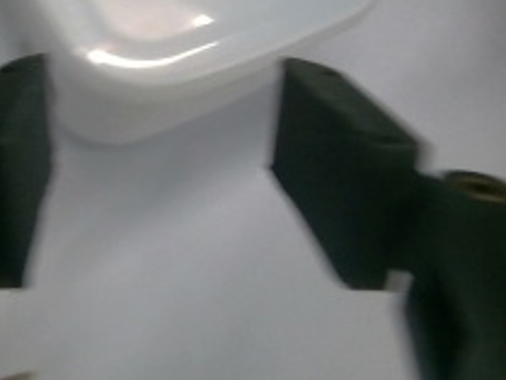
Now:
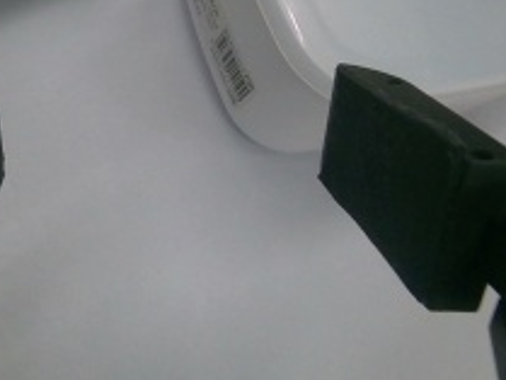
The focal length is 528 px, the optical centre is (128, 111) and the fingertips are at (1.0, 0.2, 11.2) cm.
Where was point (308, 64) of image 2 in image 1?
[99, 73]
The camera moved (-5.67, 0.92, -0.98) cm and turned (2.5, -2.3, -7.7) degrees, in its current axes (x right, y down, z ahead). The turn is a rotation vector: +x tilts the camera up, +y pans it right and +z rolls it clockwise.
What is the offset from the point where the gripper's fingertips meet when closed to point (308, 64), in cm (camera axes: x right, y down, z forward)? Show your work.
In image 1: (99, 73)
Lens distortion: small
Without the rotation = (99, 73) rotated by (-2.5, 2.3, 7.7) degrees = (124, 94)
Parallax in x = 124 - 308 = -184 px
Pixels from centre = 124 - 128 = -4 px
Depth = (focal length × move right - pixels from centre × move ahead) / parallax = (528 × (-5.67) - (-4) × (-0.98)) / (-184) = (-2993.76 - 3.92) / (-184) = -2997.68 / (-184) = 16.3 cm
Right of the camera = (x - centre x) × depth / focal length = (308 - 128) × 16.3 / 528 = 5.6 cm
Down from the camera = (y - centre y) × depth / focal length = (64 - 111) × 16.3 / 528 = -1.5 cm
Offset = (right, down, depth) - fingertips = (5.6, -1.5, 16.3) - (1.0, 0.2, 11.2) = (4.6, -1.7, 5.1) cm
Between the fingers? no
